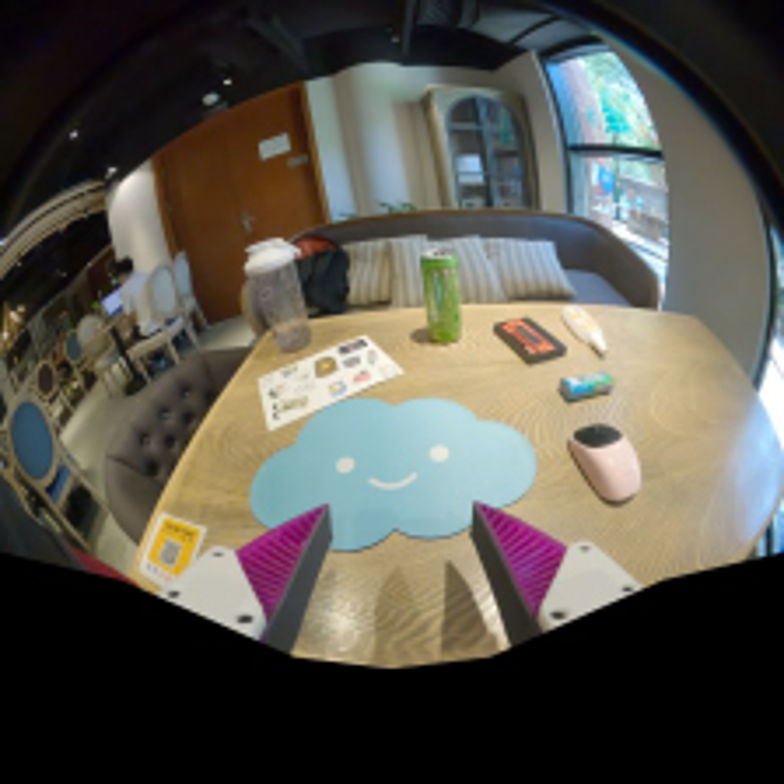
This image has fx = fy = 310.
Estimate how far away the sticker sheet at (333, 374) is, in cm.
50.7
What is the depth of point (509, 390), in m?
0.393
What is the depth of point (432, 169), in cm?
222.1
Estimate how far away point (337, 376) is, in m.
0.479
